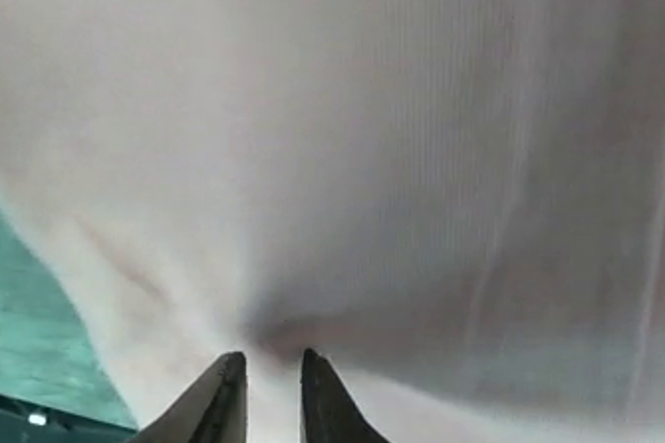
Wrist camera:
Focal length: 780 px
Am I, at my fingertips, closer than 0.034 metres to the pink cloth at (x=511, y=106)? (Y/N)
N.
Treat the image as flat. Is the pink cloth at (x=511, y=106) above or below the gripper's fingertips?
Above.
